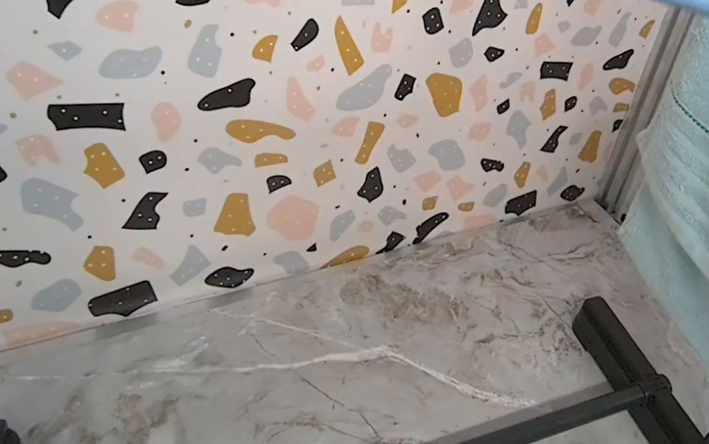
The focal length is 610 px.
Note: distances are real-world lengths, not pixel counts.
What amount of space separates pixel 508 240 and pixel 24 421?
525 mm

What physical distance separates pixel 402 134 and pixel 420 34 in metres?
0.111

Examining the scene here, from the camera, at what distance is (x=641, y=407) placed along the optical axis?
583mm

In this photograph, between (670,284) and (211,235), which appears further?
(211,235)

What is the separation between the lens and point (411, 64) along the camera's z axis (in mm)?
625

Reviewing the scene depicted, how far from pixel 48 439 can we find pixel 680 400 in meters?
0.584

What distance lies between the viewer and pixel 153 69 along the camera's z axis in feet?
1.724

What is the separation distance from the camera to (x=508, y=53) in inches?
26.34

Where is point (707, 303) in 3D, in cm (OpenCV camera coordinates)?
(25.1, 5.5, 40.1)

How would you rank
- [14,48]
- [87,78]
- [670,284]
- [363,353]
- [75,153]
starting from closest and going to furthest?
[670,284] < [14,48] < [87,78] < [75,153] < [363,353]

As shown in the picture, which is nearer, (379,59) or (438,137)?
(379,59)

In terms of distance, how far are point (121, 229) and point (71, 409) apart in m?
0.144

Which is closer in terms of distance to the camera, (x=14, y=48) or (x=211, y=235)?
(x=14, y=48)

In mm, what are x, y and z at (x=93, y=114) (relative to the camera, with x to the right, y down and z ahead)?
(-199, -81, 529)

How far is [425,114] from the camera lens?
67.2 cm

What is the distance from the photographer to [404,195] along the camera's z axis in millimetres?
731

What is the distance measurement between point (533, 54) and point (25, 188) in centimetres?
51.2

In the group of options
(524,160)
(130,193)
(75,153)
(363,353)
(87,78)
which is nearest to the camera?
(87,78)

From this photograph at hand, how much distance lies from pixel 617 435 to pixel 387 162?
357mm

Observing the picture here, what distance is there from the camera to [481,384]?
24.12 inches

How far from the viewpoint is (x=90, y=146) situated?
0.543m

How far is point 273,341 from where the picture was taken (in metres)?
0.631

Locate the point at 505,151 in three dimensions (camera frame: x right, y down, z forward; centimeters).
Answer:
(19.6, -8.4, 76.2)
